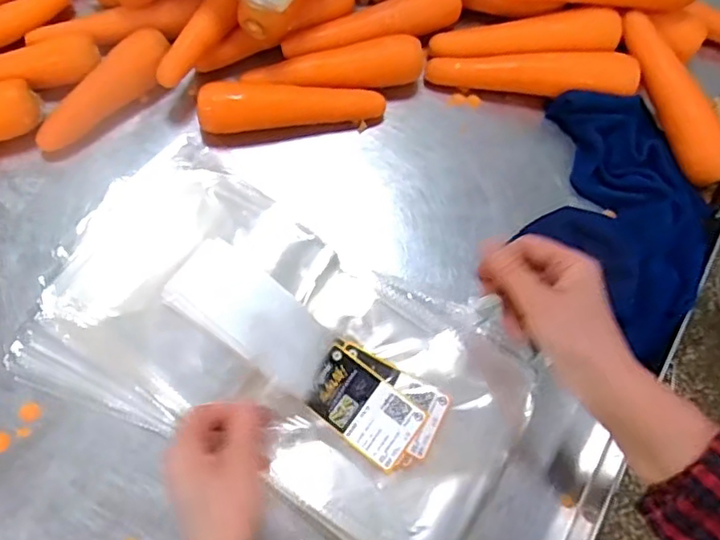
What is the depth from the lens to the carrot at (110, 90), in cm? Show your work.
Edge pixels: (41, 151), (165, 38)
True span parallel to the image plane ≈ 17.3 cm
Span in pixels = √((165 − 41)² + (151 − 38)²) = 168 px
Focal length ≈ 600 px
Distance = focal length × true span ÷ span in pixels = 600 × 17.3 ÷ 168 = 61.8 cm
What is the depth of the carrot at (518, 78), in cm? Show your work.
Edge pixels: (423, 74), (641, 74)
True span parallel to the image plane ≈ 22.5 cm
Span in pixels = 641 − 423 = 218 px
Distance = focal length × true span ÷ span in pixels = 600 × 22.5 ÷ 218 = 61.9 cm
